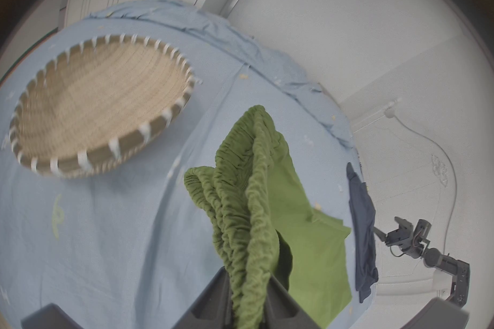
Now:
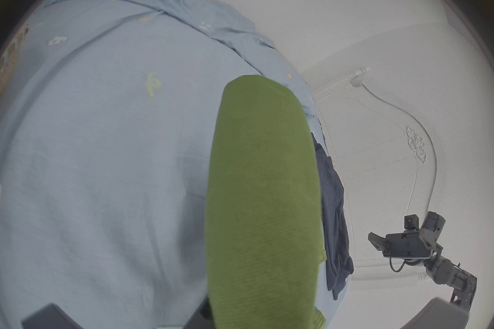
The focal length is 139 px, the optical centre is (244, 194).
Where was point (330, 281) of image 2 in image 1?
[358, 284]
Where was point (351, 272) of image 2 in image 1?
[376, 280]
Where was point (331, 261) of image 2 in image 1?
[360, 268]
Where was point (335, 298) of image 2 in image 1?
[361, 301]
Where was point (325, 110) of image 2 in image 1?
[362, 140]
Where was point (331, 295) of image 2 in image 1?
[358, 297]
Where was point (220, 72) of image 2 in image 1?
[293, 124]
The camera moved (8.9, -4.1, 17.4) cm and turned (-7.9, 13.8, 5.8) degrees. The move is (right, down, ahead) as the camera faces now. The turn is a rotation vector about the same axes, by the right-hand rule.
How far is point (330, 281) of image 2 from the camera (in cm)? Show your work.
Match in image 1: (358, 284)
Lens distortion: too large to triangulate
Depth by eye ≈ 35.7 cm
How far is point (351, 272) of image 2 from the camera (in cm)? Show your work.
Match in image 1: (376, 280)
Lens distortion: too large to triangulate
Depth by eye ≈ 42.0 cm
